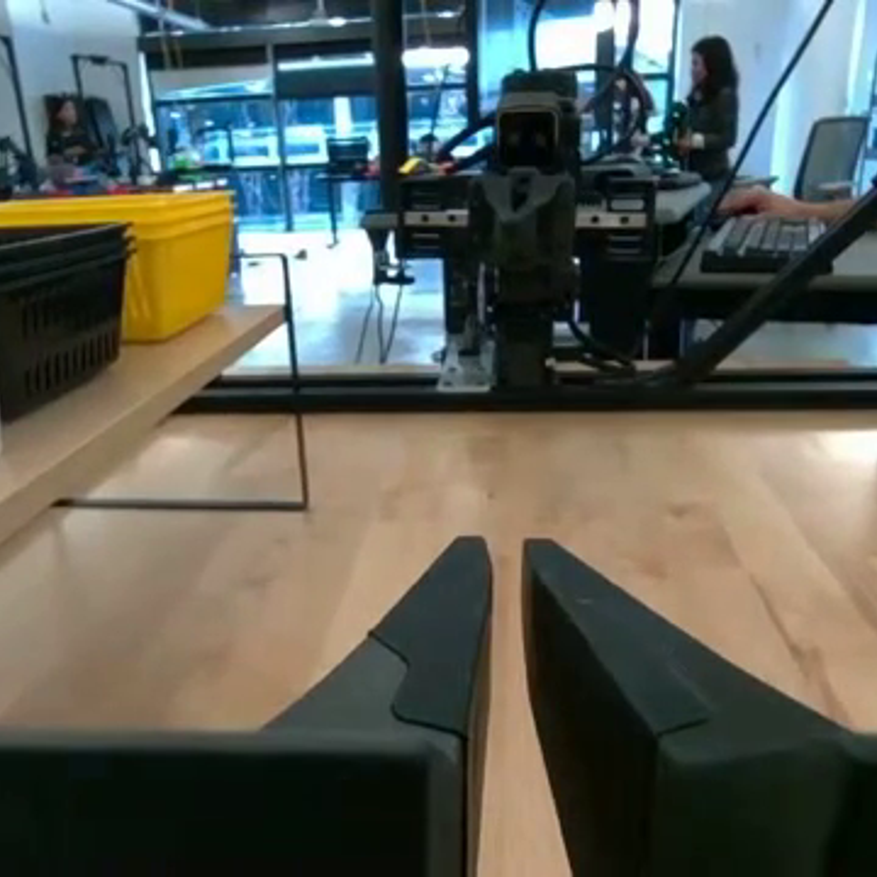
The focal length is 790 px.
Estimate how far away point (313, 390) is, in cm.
79.2
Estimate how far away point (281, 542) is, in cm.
52.3
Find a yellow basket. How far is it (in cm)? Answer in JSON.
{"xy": [179, 269], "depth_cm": 43.4}
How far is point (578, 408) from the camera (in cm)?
74.8
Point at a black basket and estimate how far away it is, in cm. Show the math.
Pixel: (54, 266)
Opposite edges: (55, 227), (62, 392)
Size in pixels = √((62 - 55)² + (392 - 227)²) = 165 px
Actual size ≈ 6.9 cm
Depth = focal length · actual size / size in pixels = 790 · 6.9 / 165 = 33.0 cm
